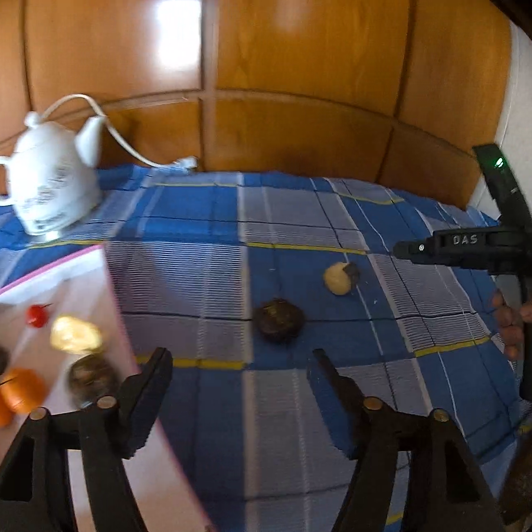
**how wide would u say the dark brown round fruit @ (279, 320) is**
Approximately 4.2 centimeters

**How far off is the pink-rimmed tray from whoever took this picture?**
Approximately 22.7 centimeters

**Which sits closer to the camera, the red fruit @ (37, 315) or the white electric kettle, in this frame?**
The red fruit

